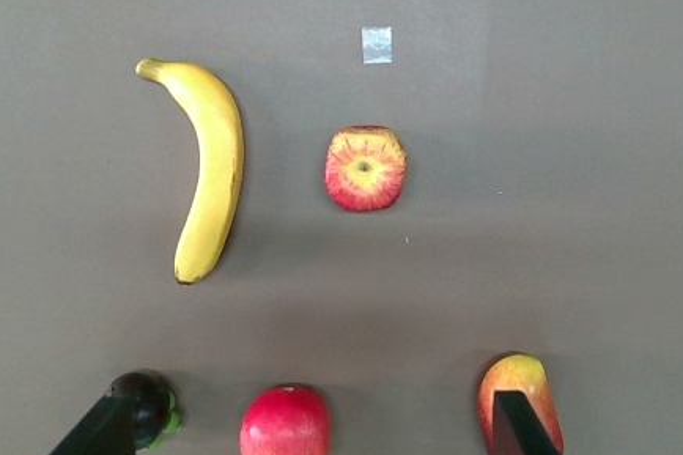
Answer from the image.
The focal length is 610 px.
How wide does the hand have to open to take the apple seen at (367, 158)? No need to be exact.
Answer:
6 cm
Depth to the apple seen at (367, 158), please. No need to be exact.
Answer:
46 cm
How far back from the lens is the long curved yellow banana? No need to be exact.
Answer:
49 cm
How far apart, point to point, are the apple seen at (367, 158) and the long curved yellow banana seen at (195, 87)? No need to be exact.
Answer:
15 cm
